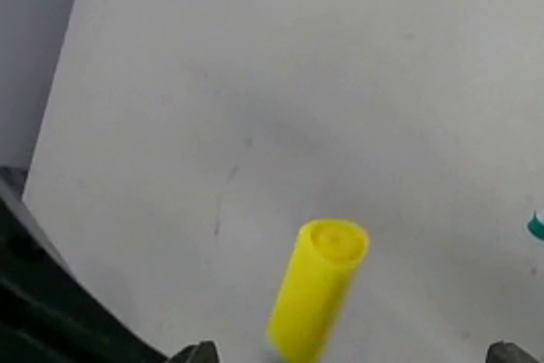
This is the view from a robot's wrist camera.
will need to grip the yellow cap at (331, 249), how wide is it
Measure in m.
0.011
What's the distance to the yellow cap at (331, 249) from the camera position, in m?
0.134
